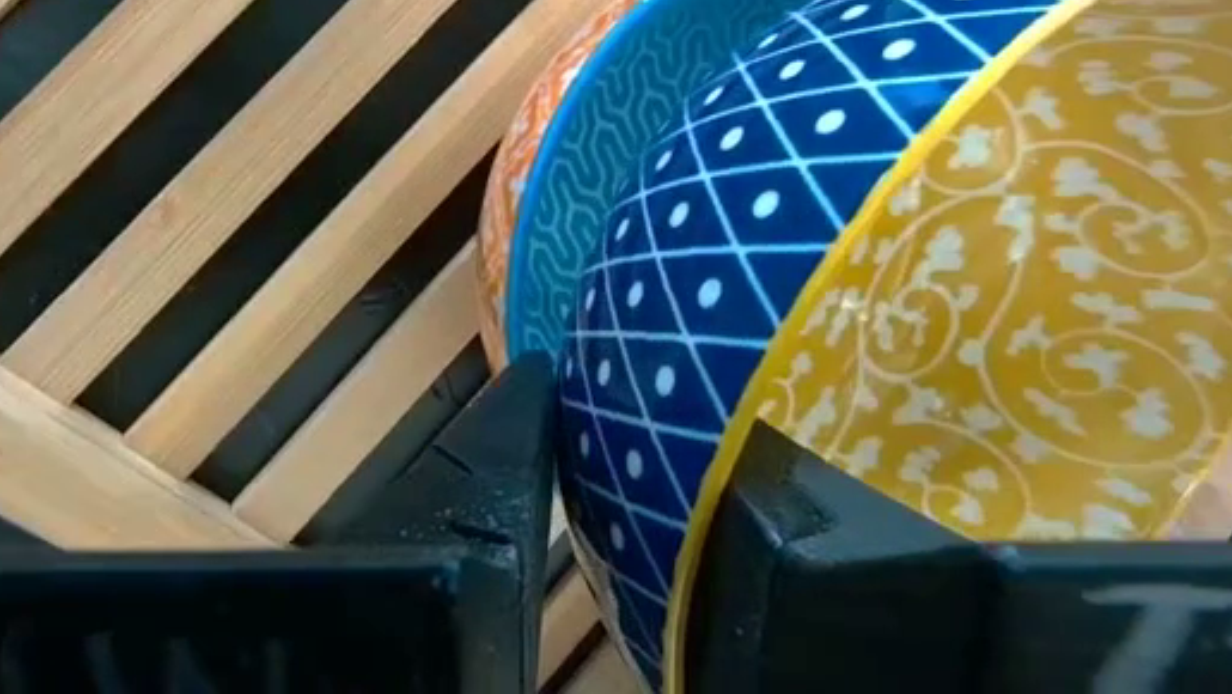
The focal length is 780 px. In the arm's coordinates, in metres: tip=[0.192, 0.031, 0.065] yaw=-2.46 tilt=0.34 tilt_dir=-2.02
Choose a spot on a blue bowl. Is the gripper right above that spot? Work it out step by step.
Blue bowl: pixel (730, 288)
Spot straight below the gripper: (490, 277)
Offset right in the picture ≈ -0.003 m
Offset up in the picture ≈ 0.023 m
Picture right, in the arm's axes = (cos(yaw), sin(yaw)) = (cos(-2.46), sin(-2.46)) = (-0.777, -0.630)
Picture up, in the arm's axes = (-sin(yaw), cos(yaw)) = (0.630, -0.777)
Move = offset right · picture right + offset up · picture up = -0.003 · (-0.777, -0.630) + 0.023 · (0.630, -0.777) = (0.017, -0.016) m
New position = tip + move = (0.192, 0.031) + (0.017, -0.016) = (0.209, 0.015) m
Distance to move = √(0.017² + (-0.016)²) = 0.023 m
Lined up (within 0.02 m)? 0.023 ≥ 0.02, so no
